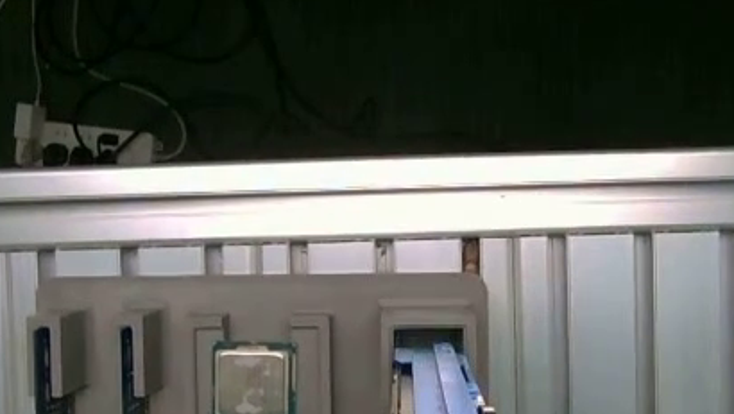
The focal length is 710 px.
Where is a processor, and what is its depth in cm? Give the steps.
Location: (255, 388)
Opposite edges: (212, 385), (292, 385)
Apparent size = 292 - 212 = 80 px
Actual size ≈ 3.6 cm
Depth = focal length × actual size / apparent size = 710 × 3.6 / 80 = 31.9 cm
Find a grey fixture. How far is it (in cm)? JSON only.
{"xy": [355, 305], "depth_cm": 32.1}
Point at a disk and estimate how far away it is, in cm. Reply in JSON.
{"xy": [441, 395], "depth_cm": 20.0}
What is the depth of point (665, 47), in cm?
114.9
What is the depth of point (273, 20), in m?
1.15
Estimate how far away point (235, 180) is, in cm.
32.8
